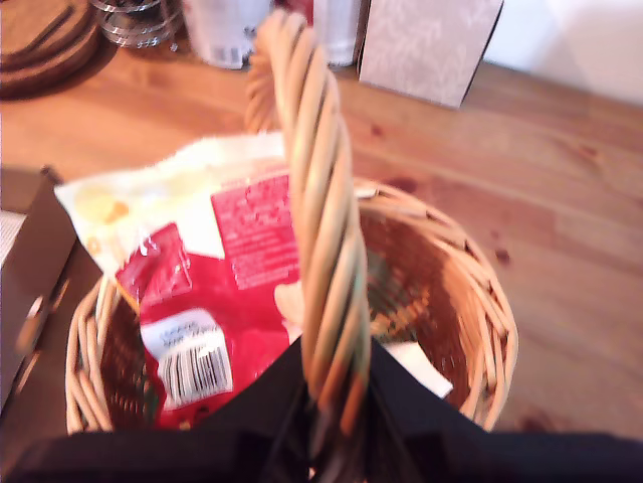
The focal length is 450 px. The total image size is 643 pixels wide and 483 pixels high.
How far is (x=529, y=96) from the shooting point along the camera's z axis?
1.656 feet

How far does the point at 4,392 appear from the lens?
0.991 ft

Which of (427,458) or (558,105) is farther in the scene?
(558,105)

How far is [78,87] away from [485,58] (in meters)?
0.44

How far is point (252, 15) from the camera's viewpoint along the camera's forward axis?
0.44m

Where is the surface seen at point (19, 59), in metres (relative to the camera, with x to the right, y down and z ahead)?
(-0.295, -0.176, 0.434)

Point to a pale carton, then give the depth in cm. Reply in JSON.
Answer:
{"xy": [427, 45], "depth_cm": 43.3}

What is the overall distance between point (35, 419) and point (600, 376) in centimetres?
40.0

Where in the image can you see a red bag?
(212, 303)

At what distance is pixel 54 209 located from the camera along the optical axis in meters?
0.34

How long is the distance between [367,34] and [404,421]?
0.43 meters

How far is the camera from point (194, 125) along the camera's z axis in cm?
44.6

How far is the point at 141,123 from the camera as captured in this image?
441 mm

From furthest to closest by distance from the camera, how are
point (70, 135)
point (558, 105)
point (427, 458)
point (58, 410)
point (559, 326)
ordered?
point (558, 105)
point (70, 135)
point (559, 326)
point (58, 410)
point (427, 458)

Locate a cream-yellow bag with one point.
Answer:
(152,192)

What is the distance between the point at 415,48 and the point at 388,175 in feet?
0.41

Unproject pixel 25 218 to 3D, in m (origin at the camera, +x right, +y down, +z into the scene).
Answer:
(-0.207, -0.017, 0.312)

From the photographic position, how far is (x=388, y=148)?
449mm

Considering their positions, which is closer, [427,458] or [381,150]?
[427,458]

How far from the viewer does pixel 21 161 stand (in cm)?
40.8
